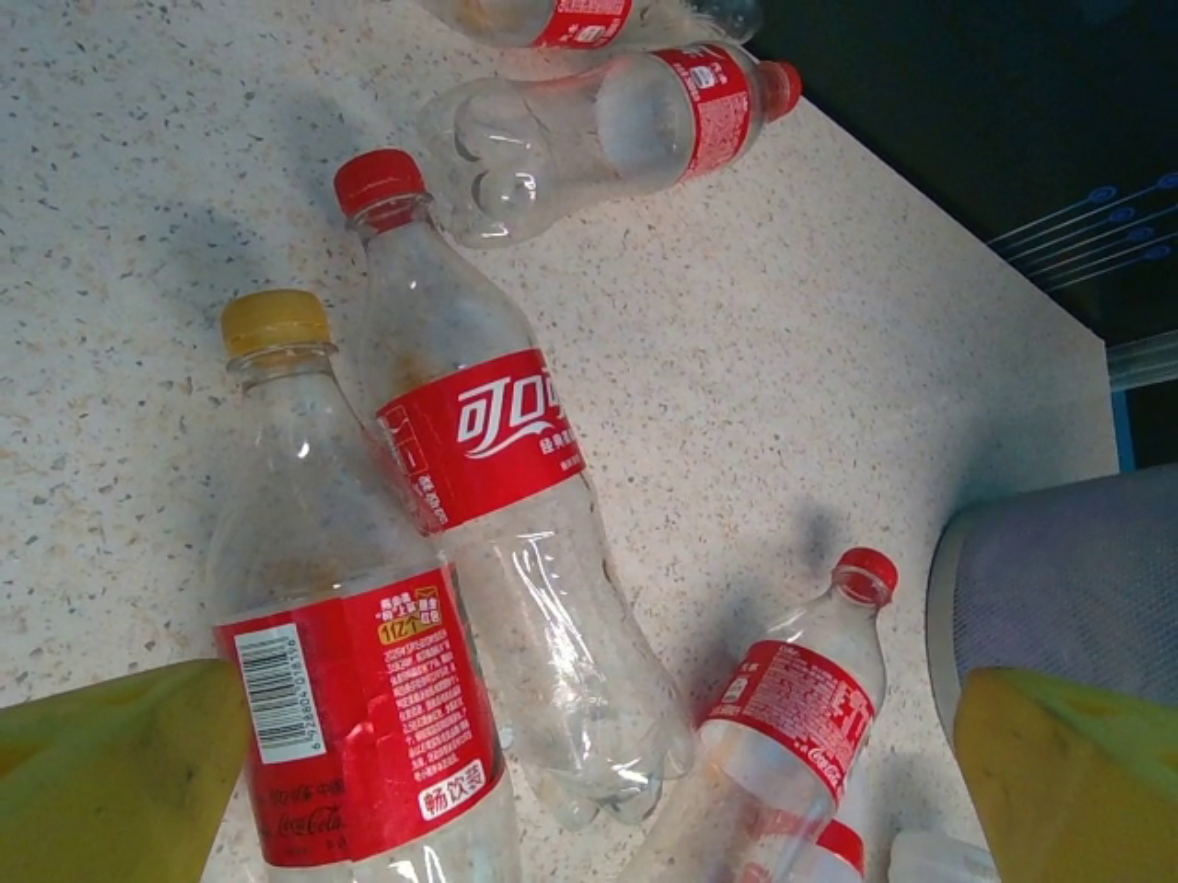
Which way must the camera pan, right or left, for the red cap at (378,175) to leave the frame without ever passing the middle?
right
If you cut the photo in half but wanted to keep the red cap at (378,175), which half would you keep, left or right?
left
